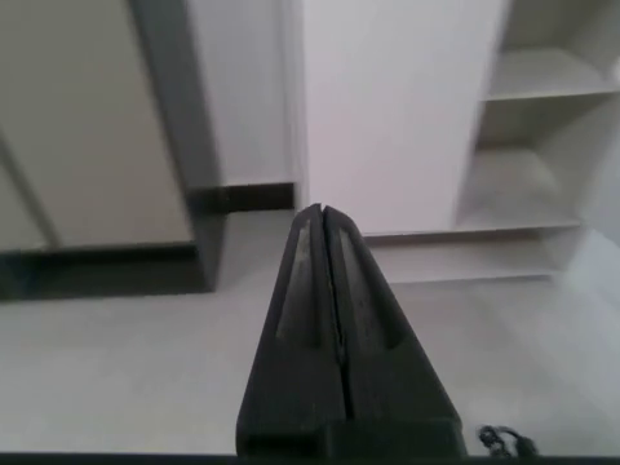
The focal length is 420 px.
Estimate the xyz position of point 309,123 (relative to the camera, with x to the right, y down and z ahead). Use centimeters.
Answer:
(-0.1, -15.5, 60.0)

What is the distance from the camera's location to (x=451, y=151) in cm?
63.8

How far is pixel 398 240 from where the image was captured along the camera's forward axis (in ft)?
2.918

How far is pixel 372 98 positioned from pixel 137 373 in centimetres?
58.6

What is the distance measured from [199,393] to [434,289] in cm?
47.5

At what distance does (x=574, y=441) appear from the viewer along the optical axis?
617 mm

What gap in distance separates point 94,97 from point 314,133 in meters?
0.307

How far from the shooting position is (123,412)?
0.656m

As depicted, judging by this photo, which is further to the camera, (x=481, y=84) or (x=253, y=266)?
(x=253, y=266)

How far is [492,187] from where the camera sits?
0.820 metres

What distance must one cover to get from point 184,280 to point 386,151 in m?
0.466

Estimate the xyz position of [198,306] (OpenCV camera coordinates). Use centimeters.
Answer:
(-21.9, 14.5, 81.1)

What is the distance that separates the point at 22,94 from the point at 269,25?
432 millimetres

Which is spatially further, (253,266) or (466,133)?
(253,266)

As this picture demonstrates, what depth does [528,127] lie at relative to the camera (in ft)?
2.946

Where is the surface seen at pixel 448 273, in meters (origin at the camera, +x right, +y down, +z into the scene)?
(0.269, 0.079, 0.830)

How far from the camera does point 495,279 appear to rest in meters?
0.845

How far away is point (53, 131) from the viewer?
1.932 ft

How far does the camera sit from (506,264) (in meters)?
0.838

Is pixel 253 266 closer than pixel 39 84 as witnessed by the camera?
No

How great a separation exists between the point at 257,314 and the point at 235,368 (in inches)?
4.54
